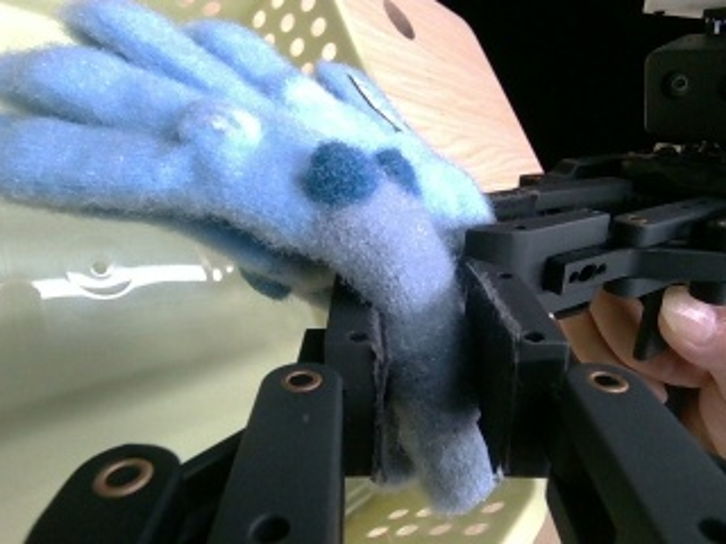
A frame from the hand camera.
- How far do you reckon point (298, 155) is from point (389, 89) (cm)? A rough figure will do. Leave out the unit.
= 38
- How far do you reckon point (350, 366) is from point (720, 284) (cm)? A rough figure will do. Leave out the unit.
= 11
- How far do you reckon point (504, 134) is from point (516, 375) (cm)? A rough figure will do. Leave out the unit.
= 60
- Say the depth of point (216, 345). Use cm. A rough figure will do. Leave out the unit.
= 21
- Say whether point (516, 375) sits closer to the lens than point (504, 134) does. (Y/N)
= Y
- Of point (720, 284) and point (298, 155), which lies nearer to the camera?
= point (298, 155)
